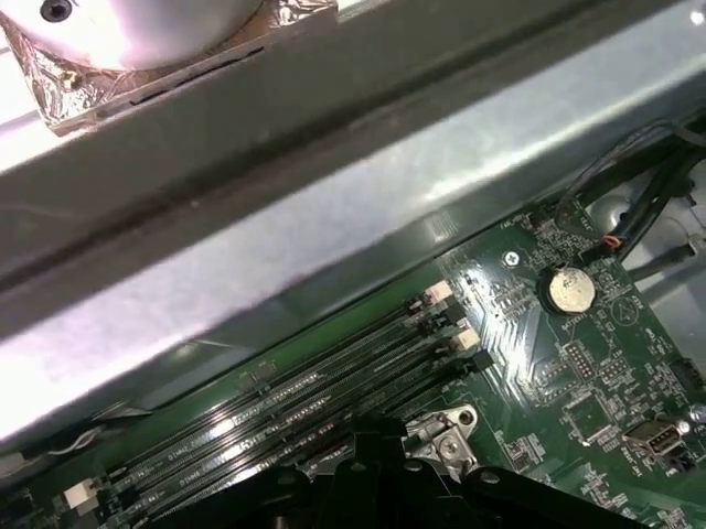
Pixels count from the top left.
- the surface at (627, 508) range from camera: 17.6 centimetres
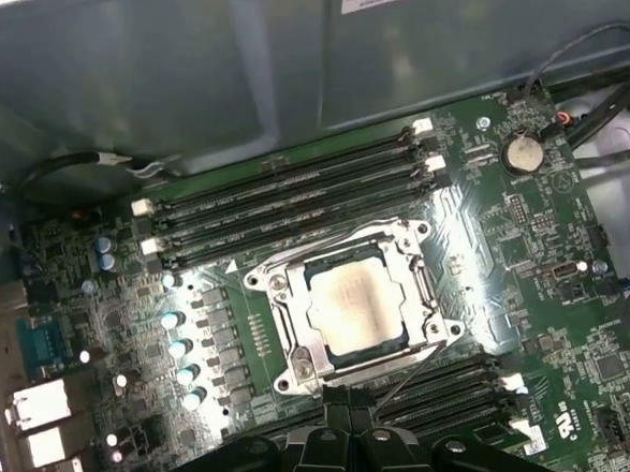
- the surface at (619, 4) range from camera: 18.6 centimetres
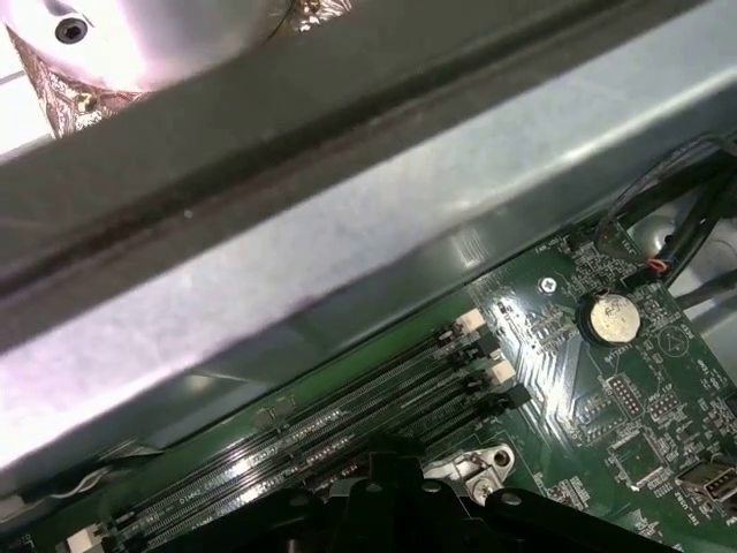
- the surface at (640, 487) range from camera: 17.1 centimetres
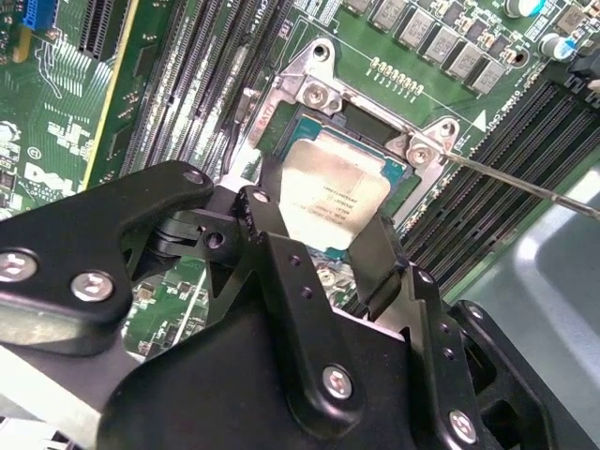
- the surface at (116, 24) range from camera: 12.1 centimetres
